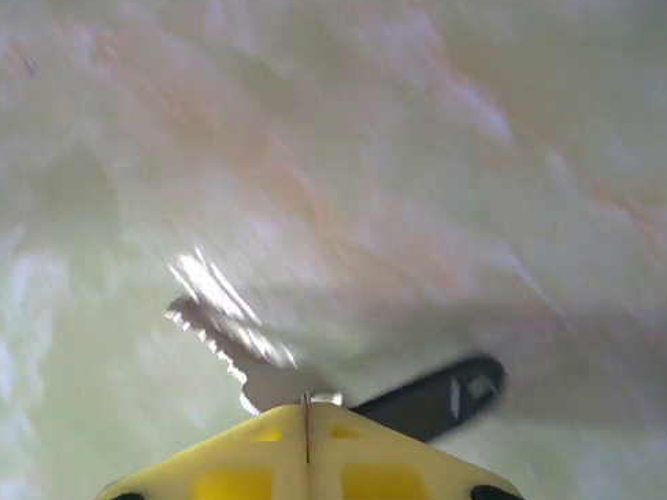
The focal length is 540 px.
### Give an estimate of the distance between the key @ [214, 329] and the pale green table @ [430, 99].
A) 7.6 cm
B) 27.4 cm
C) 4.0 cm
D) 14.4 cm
A

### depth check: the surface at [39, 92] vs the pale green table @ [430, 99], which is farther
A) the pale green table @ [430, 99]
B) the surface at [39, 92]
B

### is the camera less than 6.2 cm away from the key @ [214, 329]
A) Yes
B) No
B

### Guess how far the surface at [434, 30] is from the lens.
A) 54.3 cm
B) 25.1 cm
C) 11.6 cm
C

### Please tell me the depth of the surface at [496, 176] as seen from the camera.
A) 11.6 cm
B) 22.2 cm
A

